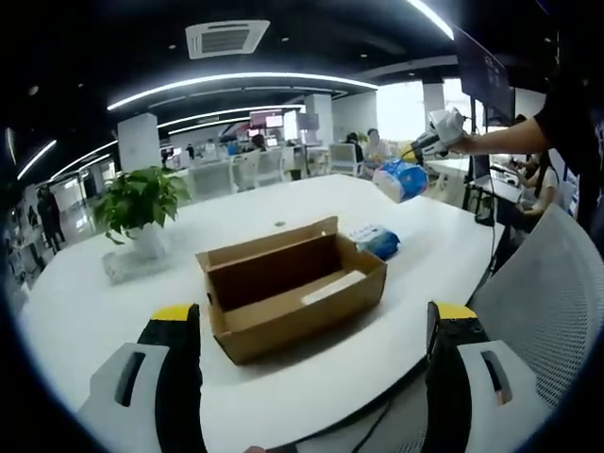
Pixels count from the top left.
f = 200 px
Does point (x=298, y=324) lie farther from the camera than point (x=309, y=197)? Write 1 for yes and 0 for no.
0
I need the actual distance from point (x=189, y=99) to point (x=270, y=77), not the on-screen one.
About 2.48 m apart.
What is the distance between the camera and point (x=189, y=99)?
I'd say 4.27 m.
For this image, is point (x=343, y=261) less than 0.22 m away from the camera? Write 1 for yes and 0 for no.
0
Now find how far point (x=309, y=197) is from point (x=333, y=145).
They're about 2.65 m apart.
